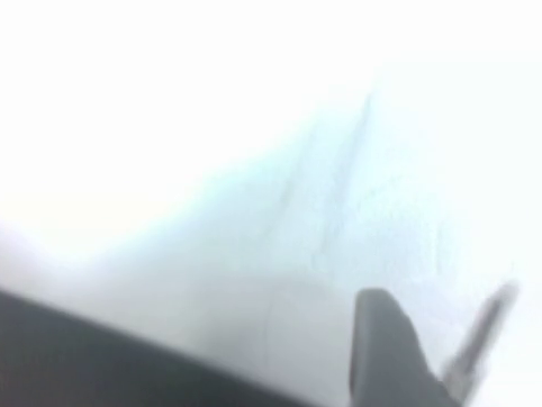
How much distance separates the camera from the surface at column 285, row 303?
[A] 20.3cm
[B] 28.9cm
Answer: [B] 28.9cm
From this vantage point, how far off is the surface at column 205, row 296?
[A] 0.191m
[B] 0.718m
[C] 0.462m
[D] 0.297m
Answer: [D] 0.297m
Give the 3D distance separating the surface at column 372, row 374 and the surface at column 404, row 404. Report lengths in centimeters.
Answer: 0.8cm.
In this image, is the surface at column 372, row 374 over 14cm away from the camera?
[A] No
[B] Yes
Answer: [A] No
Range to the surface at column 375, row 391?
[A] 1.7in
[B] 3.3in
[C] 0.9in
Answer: [B] 3.3in
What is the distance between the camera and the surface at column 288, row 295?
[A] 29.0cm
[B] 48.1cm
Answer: [A] 29.0cm
